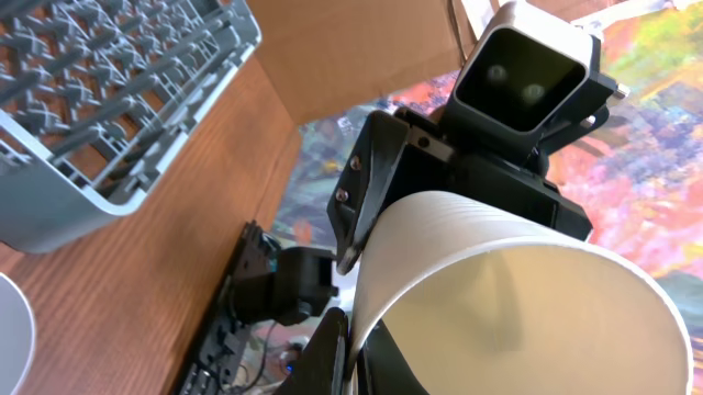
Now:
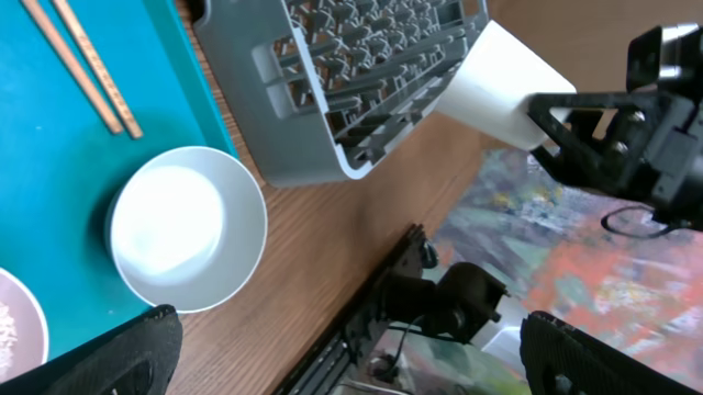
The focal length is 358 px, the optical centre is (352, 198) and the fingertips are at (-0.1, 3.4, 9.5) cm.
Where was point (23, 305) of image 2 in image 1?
out of view
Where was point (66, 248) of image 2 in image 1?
out of view
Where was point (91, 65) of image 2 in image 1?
out of view
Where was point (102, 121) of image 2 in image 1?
out of view
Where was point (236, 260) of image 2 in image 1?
[5, 370]
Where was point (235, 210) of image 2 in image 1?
out of view
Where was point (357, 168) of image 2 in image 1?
[125, 202]
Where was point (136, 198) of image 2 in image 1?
out of view
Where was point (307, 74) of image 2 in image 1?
[0, 126]
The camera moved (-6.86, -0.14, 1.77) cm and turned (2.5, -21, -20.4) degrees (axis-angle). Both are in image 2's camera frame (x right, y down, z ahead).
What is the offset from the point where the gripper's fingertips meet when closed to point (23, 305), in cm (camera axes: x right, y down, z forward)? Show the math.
In image 1: out of view, so can't triangulate
Depth by eye ~ 18.7 cm
Right of the camera ~ -17.4 cm
Down from the camera ~ 5.7 cm
From the fingertips = (right, down, depth) - fingertips = (-17.4, 5.7, 18.7) - (-0.1, 3.4, 9.5) = (-17.3, 2.3, 9.2) cm
Would closing now pinch that exact spot? no
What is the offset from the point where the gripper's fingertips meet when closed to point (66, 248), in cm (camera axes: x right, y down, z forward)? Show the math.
In image 1: out of view, so can't triangulate
Depth by eye ~ 23.4 cm
Right of the camera ~ -19.0 cm
Down from the camera ~ 3.3 cm
From the fingertips = (right, down, depth) - fingertips = (-19.0, 3.3, 23.4) - (-0.1, 3.4, 9.5) = (-18.9, -0.1, 13.9) cm
Would closing now pinch that exact spot? no
